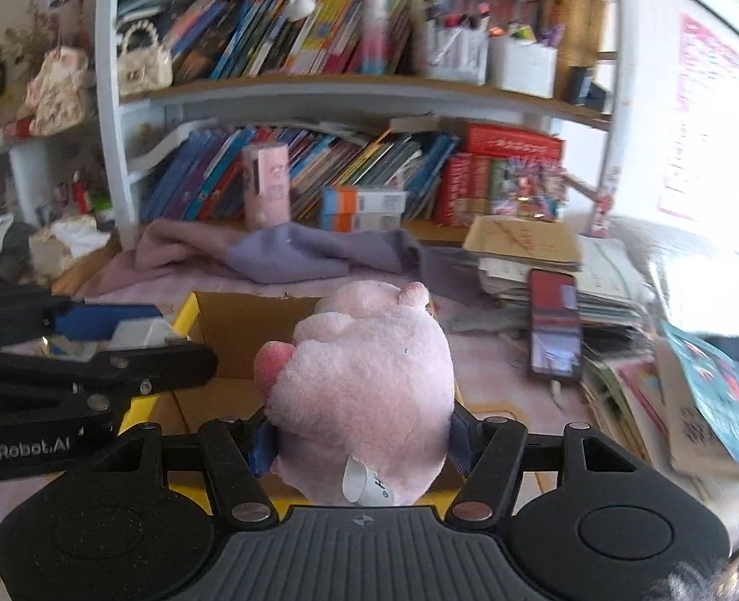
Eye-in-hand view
Query: Which lies at the greater depth: the spot at pixel (47, 389) or the spot at pixel (324, 162)?
Result: the spot at pixel (324, 162)
Query: am i right that the spot at pixel (210, 119) is further from camera than the spot at pixel (589, 275)
Write 1 for yes and 0 for no.
Result: 1
Query: dist the spot at pixel (324, 162) to the spot at pixel (210, 119)?
Result: ~12.6 inches
Query: How far is the spot at pixel (468, 264) from me, looking through this camera?
Result: ~25.8 inches
Query: What is the distance between the camera and the spot at pixel (653, 234)?
Result: ~31.3 inches
Query: From where this photo was taken, how far away is the spot at pixel (113, 427)?
Result: ~3.4 inches
Query: How far are the spot at pixel (468, 264) and the spot at pixel (589, 275) from each other?
Result: ~8.8 inches
